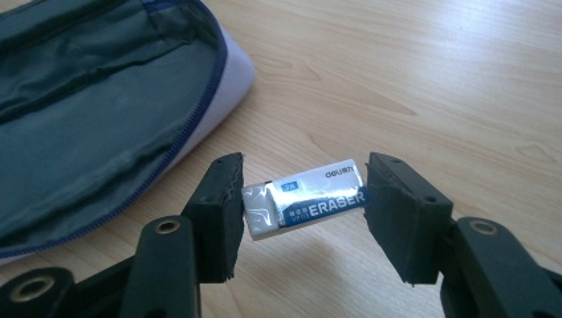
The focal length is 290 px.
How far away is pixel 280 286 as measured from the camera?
0.146m

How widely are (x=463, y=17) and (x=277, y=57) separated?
0.540 feet

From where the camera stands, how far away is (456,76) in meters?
0.212

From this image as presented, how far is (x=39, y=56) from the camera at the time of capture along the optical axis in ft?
0.669

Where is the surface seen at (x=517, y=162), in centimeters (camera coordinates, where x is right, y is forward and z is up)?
(14.6, 17.6, -0.2)

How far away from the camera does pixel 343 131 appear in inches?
7.52

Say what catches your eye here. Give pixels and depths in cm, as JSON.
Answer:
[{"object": "blue-and-white printed sleeve", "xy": [305, 198], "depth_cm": 9.3}, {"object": "light wooden tabletop", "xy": [431, 80], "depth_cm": 21.1}, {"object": "blue zip", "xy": [86, 106], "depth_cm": 20.1}]

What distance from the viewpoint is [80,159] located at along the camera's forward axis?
178 mm

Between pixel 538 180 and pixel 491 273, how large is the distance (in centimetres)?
16.3

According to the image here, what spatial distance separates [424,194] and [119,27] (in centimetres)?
24.0

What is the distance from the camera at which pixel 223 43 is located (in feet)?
0.545

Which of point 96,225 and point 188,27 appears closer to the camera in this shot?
point 96,225

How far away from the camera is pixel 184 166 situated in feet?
0.597

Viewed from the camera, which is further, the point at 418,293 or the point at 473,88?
the point at 473,88

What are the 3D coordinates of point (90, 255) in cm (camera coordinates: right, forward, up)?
(-10.4, 15.6, -5.3)

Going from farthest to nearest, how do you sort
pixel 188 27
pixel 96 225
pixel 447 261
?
1. pixel 188 27
2. pixel 96 225
3. pixel 447 261

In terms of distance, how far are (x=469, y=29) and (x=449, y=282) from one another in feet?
0.811

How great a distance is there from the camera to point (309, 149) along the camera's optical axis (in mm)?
185
